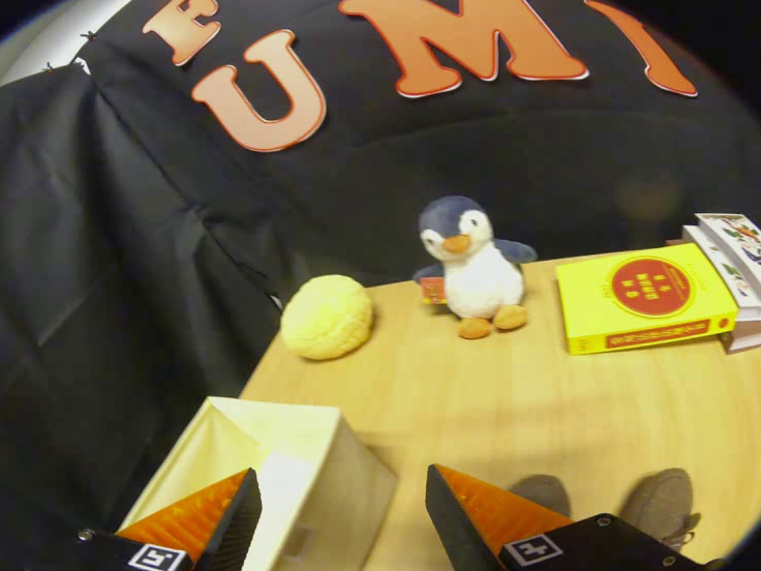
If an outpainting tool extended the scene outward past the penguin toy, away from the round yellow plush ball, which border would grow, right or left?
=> right
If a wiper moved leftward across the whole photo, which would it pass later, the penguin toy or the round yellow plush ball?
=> the round yellow plush ball
